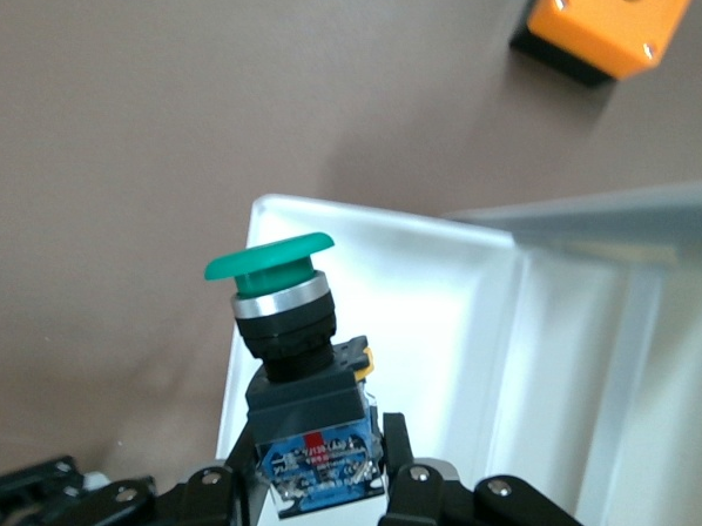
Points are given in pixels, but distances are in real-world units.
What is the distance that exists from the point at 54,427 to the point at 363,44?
36.8 centimetres

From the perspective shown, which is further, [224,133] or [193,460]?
[193,460]

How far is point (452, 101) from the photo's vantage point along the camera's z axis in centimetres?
33.3

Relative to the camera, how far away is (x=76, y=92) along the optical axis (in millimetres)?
317

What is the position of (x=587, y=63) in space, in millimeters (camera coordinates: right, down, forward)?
(160, -135, 305)

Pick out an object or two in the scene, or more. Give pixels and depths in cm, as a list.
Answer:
- button [284,339]: 12.4 cm

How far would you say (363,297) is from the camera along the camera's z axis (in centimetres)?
32.6

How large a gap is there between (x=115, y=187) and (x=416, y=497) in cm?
30.8

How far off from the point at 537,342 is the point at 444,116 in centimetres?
17.7

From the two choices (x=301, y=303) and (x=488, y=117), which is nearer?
(x=301, y=303)

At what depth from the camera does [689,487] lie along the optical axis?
0.26 metres

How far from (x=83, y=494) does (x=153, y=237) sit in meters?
0.17

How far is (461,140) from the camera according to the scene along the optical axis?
1.105 ft

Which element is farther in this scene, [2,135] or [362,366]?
[2,135]

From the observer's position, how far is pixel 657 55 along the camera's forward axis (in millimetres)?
277

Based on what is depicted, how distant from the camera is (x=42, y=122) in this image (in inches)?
12.51

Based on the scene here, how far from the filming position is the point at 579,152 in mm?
342

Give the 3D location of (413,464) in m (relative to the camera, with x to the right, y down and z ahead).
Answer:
(0.017, 0.053, 0.119)
